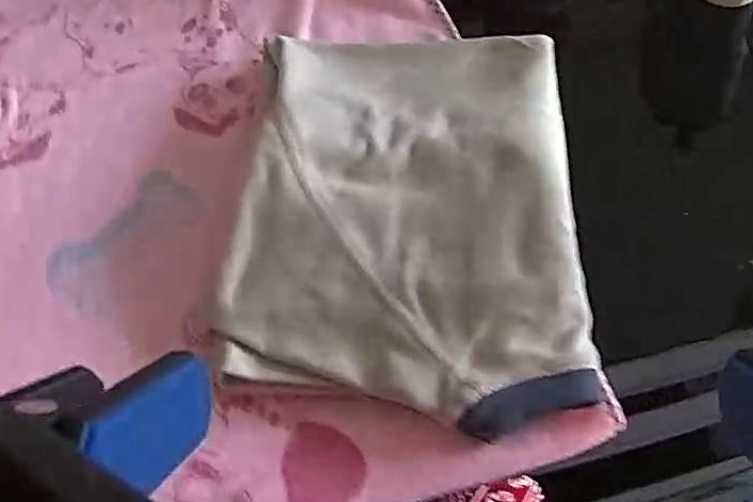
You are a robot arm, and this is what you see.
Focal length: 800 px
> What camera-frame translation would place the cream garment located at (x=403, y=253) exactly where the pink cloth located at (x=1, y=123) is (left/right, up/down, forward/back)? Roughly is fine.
left by 31 cm, up by 8 cm and forward by 8 cm
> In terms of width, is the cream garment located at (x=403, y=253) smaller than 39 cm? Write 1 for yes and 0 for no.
1
